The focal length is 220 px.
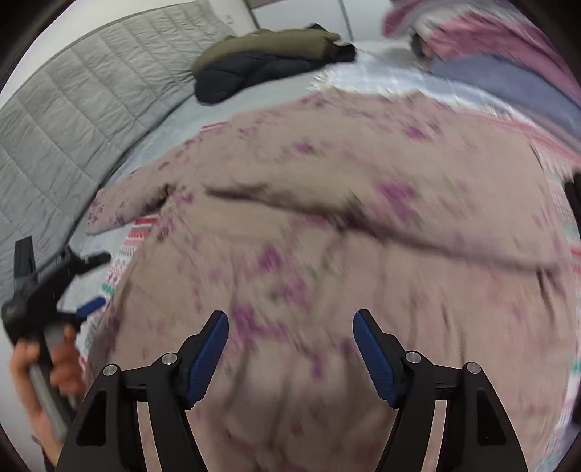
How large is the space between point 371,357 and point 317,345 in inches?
3.48

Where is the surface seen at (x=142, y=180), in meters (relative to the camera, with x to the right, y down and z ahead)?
(-0.333, -0.162, 0.397)

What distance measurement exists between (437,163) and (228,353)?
282 mm

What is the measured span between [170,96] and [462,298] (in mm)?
1129

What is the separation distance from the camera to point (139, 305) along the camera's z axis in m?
0.236

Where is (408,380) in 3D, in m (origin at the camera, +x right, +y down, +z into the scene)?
(0.041, 0.045, 0.062)

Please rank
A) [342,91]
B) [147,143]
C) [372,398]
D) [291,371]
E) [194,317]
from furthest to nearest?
[147,143]
[342,91]
[194,317]
[291,371]
[372,398]

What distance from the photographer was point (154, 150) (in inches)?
22.69

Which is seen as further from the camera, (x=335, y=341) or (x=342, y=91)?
(x=342, y=91)

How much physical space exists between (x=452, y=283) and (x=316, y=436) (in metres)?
0.167

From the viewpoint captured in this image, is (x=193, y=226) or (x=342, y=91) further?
(x=342, y=91)

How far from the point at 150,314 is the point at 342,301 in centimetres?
22.0

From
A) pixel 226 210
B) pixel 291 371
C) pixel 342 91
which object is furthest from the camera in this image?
pixel 342 91

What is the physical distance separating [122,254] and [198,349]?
0.374m

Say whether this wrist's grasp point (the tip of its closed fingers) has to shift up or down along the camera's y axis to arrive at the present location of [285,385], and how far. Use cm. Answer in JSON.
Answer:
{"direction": "down", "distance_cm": 6.8}

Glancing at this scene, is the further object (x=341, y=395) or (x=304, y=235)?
(x=304, y=235)

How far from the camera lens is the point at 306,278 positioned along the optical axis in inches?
7.68

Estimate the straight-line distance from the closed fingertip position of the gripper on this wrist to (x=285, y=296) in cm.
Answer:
6.3

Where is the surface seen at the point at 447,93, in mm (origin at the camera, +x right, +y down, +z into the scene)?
(373, -385, 331)

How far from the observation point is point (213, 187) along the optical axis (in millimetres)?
293

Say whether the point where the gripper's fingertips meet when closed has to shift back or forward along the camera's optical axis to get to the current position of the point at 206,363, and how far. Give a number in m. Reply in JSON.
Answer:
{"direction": "back", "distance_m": 0.052}

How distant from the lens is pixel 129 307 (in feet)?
0.787

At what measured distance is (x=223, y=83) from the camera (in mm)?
595

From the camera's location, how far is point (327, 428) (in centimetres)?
13.1

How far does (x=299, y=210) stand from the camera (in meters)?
0.237

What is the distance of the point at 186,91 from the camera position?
2.459 feet

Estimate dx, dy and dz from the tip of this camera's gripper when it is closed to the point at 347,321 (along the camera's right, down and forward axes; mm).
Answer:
(43, 18, 40)
